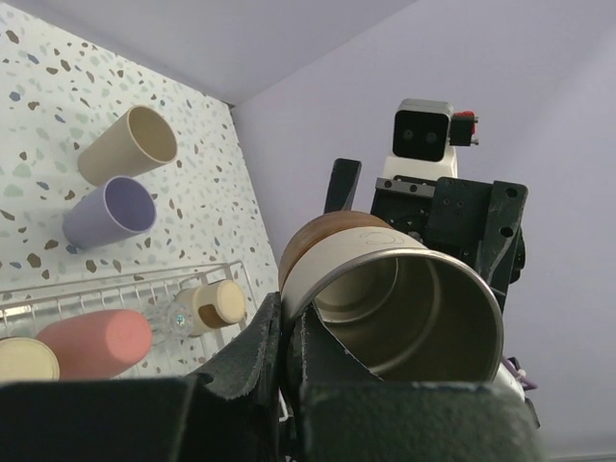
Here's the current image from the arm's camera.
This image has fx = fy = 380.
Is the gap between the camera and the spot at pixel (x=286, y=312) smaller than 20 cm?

Yes.

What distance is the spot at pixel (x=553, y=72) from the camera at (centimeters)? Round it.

Approx. 75 cm.

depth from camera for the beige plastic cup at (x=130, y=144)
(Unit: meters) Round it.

Approx. 0.49 m.

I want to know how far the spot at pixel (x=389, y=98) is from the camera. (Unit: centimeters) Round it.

Approx. 89 cm.

